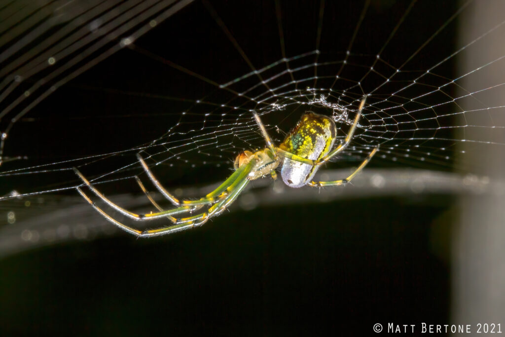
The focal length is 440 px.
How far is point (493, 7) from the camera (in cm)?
3.3
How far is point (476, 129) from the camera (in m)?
0.036
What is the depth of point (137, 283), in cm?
3.6
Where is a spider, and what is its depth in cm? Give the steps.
Location: (248, 169)
Opposite edges: (109, 219), (377, 149)
Size in the image = √((377 − 109)² + (219 − 149)²) = 277 px
True size ≈ 1.6 cm
Distance from the camera = focal length × true size ÷ size in the image = 440 × 1.6 ÷ 277 = 2.5 cm
